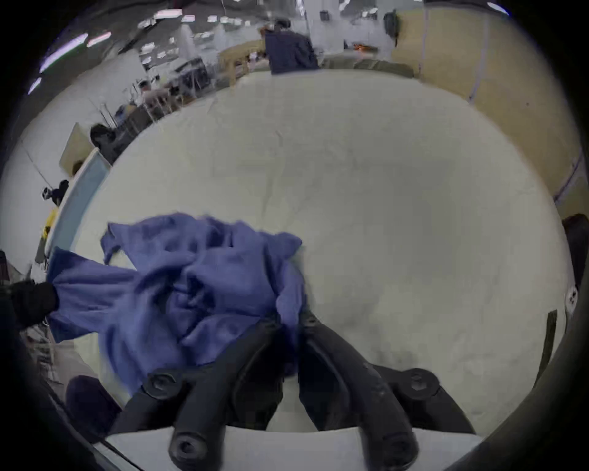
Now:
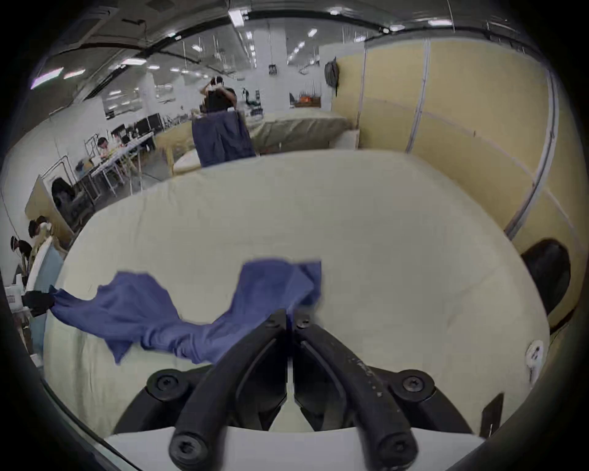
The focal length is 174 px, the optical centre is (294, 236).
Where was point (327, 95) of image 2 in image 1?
[385, 45]
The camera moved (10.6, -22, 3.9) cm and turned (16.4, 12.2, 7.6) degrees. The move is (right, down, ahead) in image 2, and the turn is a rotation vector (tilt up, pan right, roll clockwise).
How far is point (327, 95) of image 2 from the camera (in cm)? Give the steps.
Same point in image 1: (385, 45)
Lens distortion: too large to triangulate
Depth: about 241.0 cm
